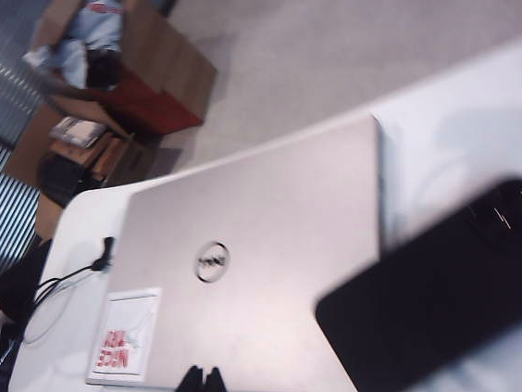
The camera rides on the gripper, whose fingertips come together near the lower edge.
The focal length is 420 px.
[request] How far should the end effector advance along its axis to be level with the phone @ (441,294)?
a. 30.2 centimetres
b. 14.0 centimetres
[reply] b
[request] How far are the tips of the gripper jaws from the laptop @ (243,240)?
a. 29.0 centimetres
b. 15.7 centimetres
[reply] a
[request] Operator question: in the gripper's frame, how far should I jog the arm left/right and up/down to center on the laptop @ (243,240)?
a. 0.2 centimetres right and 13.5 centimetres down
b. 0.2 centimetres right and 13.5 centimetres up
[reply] a
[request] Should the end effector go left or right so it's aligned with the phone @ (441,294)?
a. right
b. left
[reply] a
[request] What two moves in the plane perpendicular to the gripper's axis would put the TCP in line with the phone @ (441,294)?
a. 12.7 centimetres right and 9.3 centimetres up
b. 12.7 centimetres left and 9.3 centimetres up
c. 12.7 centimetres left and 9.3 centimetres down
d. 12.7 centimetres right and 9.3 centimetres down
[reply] d
